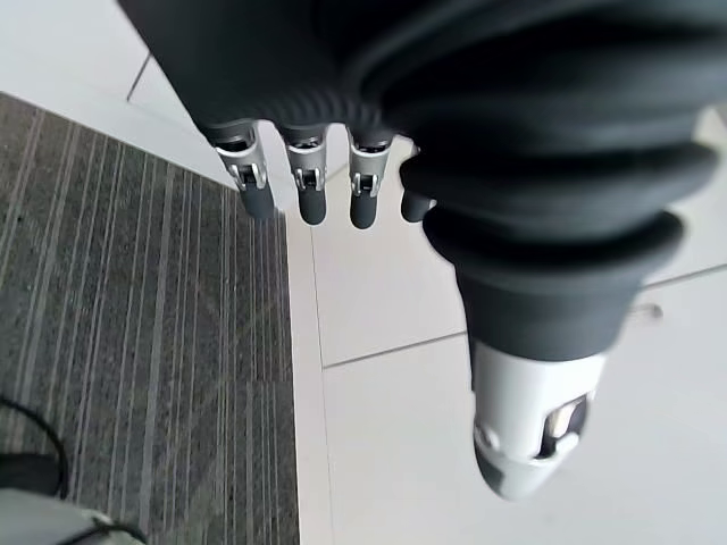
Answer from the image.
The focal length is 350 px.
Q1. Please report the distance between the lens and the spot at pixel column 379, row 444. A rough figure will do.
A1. 570 millimeters

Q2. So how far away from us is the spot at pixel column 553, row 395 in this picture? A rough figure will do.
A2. 69 millimeters

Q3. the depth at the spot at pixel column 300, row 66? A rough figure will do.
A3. 64 millimeters

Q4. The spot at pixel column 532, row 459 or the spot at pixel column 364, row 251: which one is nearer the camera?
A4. the spot at pixel column 532, row 459

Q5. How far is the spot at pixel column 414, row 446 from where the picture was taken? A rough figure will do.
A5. 527 millimeters

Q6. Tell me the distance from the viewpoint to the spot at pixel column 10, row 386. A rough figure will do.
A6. 430 millimeters

